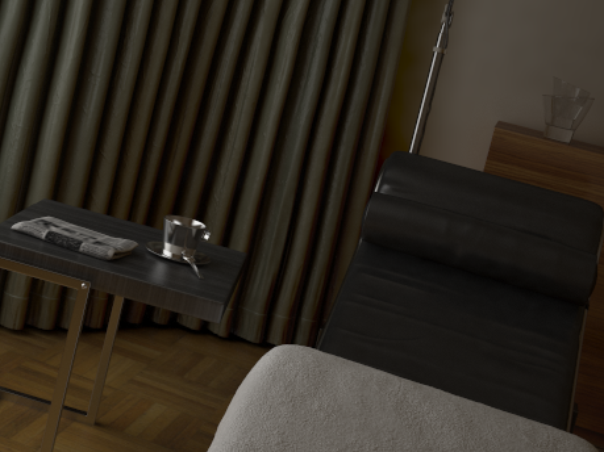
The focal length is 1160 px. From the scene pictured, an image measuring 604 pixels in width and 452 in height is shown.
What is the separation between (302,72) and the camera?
3775 millimetres

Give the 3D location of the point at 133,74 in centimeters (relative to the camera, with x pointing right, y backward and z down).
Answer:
(-49, -338, -44)

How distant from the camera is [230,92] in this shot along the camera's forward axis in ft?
12.3

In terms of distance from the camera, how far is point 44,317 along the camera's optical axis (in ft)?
11.3

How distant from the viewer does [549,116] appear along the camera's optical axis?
3.74 m

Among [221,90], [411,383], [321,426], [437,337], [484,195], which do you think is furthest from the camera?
[221,90]

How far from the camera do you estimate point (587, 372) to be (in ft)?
12.2

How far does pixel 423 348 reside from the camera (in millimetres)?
2840

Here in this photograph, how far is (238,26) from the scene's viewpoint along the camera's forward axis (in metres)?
3.60

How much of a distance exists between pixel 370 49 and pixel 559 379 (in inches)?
55.6

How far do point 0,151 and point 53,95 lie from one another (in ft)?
0.73

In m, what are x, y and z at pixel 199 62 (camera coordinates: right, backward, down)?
(-0.31, -3.57, -0.50)

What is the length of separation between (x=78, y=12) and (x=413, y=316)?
4.09ft

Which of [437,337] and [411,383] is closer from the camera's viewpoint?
[411,383]

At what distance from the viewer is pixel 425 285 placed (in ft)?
9.84

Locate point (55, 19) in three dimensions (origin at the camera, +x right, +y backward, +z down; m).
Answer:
(-0.69, -3.20, -0.58)

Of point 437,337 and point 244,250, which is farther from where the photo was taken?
point 244,250

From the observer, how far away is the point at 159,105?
352 cm

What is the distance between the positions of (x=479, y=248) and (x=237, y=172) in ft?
3.43

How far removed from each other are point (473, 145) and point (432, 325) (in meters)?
1.35

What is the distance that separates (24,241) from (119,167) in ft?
3.74

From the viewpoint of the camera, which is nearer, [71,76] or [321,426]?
[321,426]

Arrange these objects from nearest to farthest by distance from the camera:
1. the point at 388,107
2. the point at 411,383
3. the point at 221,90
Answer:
1. the point at 411,383
2. the point at 221,90
3. the point at 388,107
